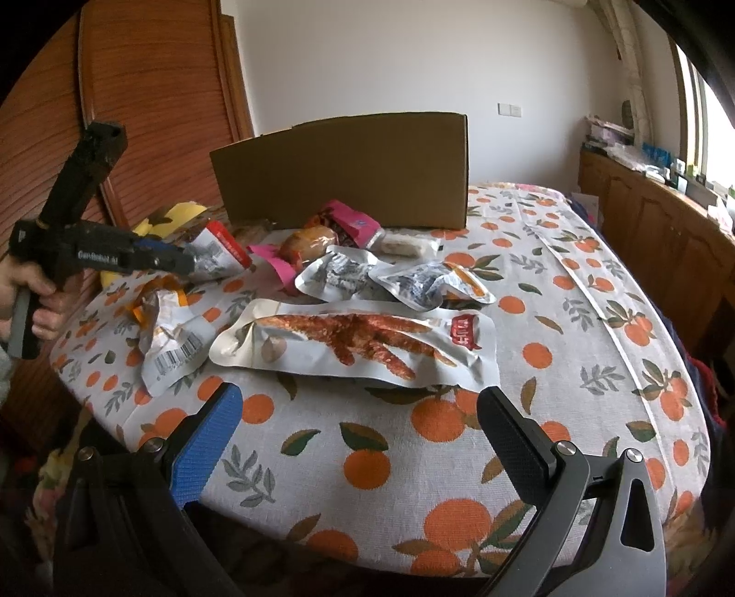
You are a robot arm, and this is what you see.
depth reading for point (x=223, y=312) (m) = 0.221
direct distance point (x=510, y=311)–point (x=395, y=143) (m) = 0.186
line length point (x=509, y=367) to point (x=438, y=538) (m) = 0.102
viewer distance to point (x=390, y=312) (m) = 0.178
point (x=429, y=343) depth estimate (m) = 0.144
